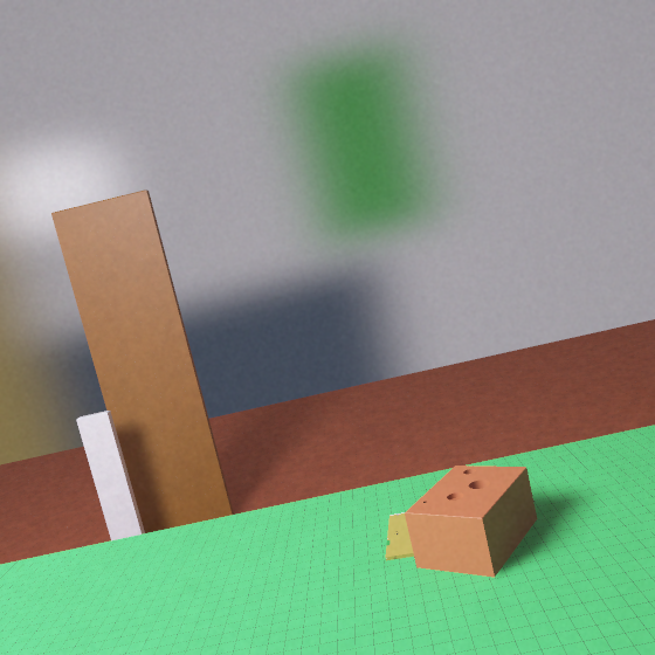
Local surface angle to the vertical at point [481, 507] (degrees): 89
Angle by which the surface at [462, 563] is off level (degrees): 90
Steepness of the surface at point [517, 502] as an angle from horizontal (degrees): 90
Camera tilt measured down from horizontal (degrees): 7
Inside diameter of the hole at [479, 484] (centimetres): 2.1
